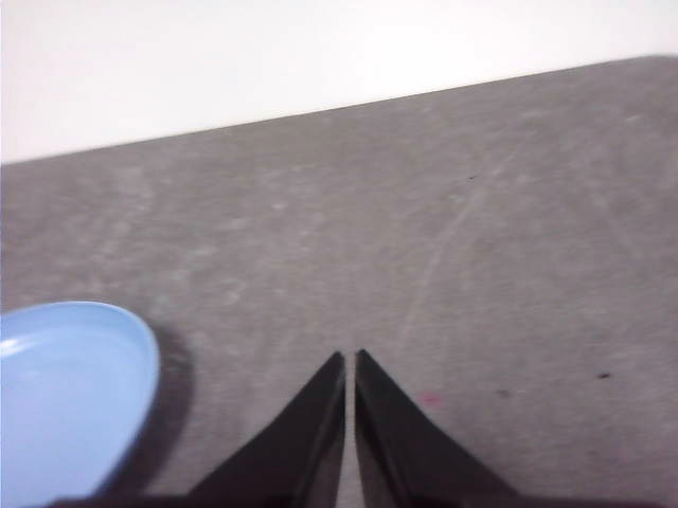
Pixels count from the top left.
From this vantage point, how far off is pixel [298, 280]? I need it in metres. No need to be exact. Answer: 0.35 m
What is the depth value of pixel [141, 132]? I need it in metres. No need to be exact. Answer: 0.66 m
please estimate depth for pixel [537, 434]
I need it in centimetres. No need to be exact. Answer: 23 cm
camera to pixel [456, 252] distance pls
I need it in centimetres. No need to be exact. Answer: 36 cm
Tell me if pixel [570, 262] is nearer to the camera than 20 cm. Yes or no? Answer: no
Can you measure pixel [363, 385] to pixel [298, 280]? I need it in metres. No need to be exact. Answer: 0.26 m
